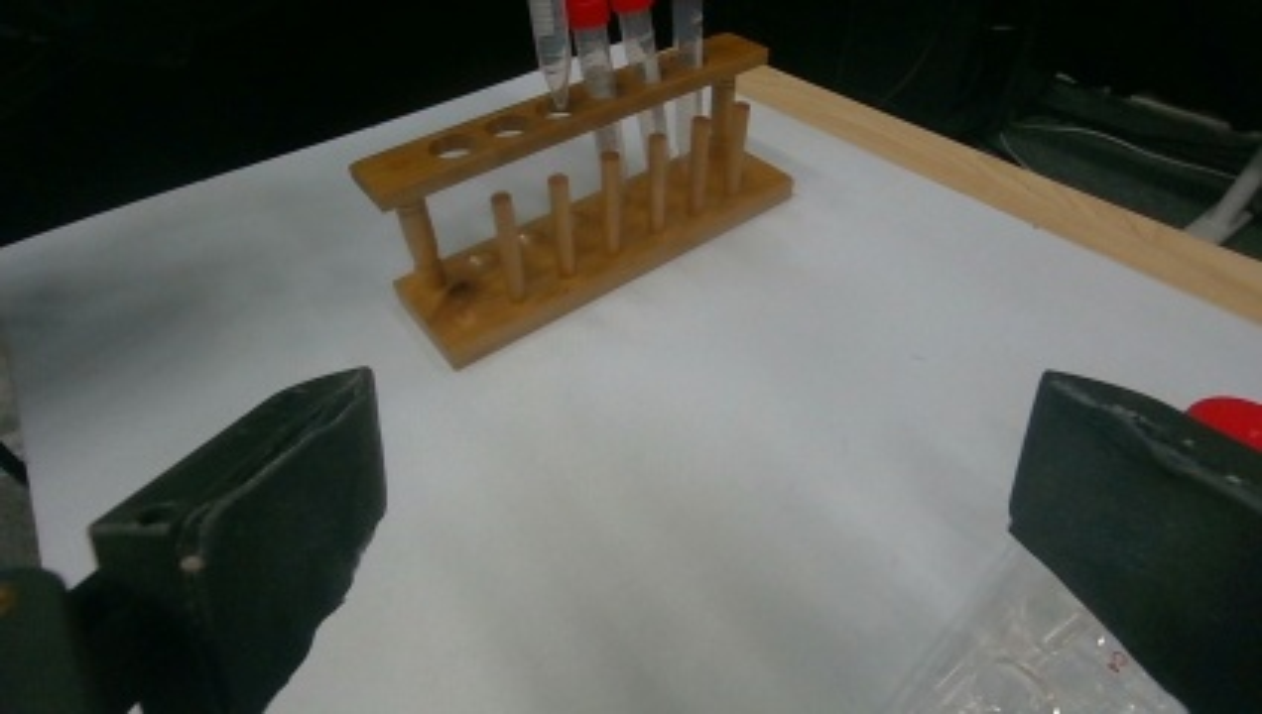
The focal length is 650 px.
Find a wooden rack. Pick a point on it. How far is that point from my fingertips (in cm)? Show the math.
Where the fingertips would meet: at (681, 394), depth: about 11.2 cm
Wooden rack: at (483, 293), depth: about 33.4 cm
Ahead = object depth - fingertip depth = 33.4 - 11.2 = 22.2 cm
Right of the fingertips: about -8.4 cm
Down from the fingertips: about -3.9 cm
Straight-line distance = sqrt(ahead^2 + right^2 + down^2) = sqrt(22.2^2 + (-8.4)^2 + (-3.9)^2) = 24.1 cm
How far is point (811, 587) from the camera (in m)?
0.24
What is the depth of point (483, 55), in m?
0.69
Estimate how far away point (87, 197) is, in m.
0.47
